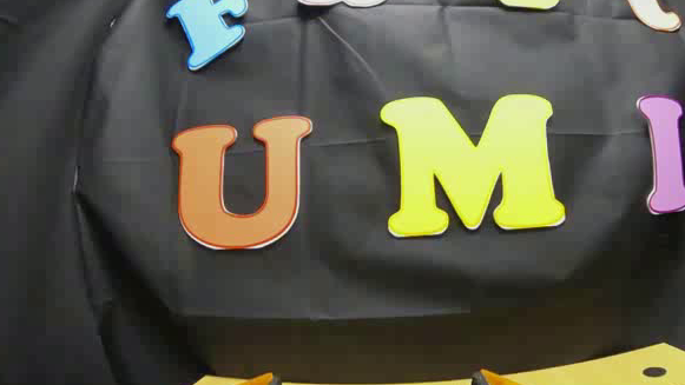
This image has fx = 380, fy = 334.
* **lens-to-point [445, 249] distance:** 66.5 centimetres
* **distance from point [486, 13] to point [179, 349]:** 113.6 centimetres
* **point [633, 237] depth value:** 61.8 centimetres
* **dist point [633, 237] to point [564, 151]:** 26.3 centimetres
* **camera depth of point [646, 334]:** 59.3 centimetres
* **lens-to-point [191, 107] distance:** 80.1 centimetres
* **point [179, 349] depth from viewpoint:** 75.4 centimetres
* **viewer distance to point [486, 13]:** 74.8 centimetres
